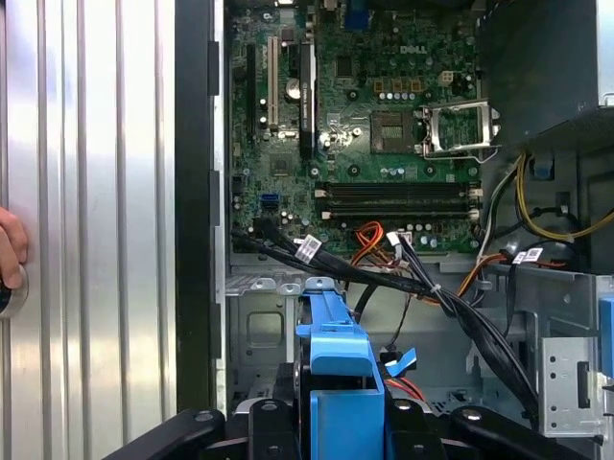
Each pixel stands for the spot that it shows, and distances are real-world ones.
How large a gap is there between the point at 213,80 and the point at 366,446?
0.20m

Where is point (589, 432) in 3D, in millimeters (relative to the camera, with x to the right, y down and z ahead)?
(173, 121, 229)

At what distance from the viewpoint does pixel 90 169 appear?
1.270 ft

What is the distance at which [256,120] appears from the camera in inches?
14.52

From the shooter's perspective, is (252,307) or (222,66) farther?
(252,307)

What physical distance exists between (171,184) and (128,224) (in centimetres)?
6.0

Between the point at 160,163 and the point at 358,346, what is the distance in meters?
0.34

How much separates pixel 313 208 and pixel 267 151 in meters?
0.07

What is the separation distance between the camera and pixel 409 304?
389mm

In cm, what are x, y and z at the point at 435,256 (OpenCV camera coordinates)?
(13.2, 2.2, 38.4)

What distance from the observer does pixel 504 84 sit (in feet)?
1.12

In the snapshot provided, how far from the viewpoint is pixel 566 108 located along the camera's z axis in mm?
265

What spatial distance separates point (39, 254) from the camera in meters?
0.39

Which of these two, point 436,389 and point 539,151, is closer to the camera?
point 539,151

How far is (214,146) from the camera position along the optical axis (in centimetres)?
22.0

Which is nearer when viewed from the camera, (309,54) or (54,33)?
(309,54)

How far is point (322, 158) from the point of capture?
373mm
